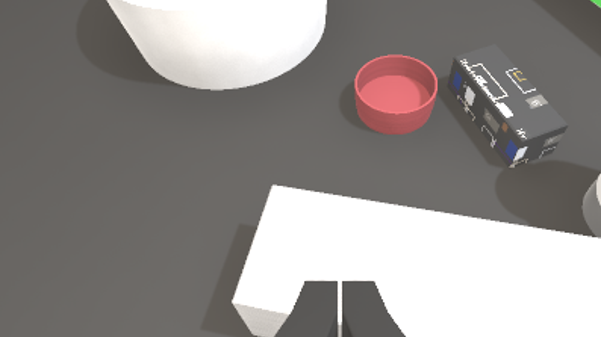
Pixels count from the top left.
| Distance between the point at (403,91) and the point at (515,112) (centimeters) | 6.2 |
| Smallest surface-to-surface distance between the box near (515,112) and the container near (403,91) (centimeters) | 1.2 |
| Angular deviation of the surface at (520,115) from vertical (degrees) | 90 |
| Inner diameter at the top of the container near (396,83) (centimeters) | 4.0 |
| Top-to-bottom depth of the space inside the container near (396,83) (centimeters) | 1.3 |
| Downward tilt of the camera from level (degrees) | 54 |
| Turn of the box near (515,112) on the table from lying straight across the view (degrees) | 71 |
